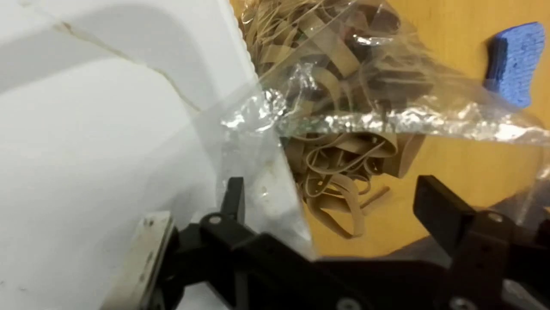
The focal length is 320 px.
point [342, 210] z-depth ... 24cm
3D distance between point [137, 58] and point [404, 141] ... 17cm
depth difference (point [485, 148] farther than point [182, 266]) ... 37cm
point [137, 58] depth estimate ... 15cm
